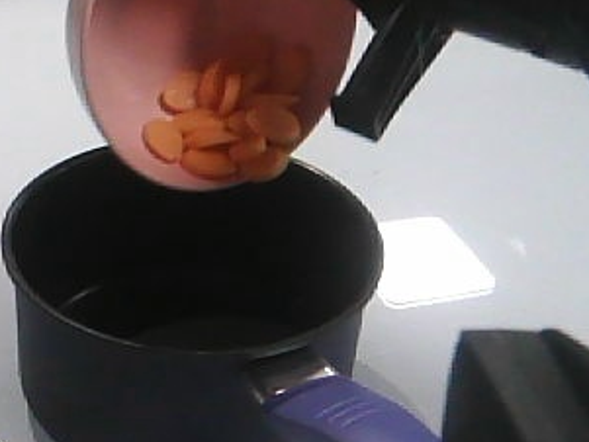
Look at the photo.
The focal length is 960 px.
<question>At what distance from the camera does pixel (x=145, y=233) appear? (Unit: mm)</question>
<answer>Somewhere near 520mm.</answer>
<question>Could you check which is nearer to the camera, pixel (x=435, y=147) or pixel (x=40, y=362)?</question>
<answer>Pixel (x=40, y=362) is nearer the lens.</answer>
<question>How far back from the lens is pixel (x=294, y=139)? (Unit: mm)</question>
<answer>Pixel (x=294, y=139) sits about 402mm away.</answer>
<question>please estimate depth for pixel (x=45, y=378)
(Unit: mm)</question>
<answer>About 403mm.</answer>
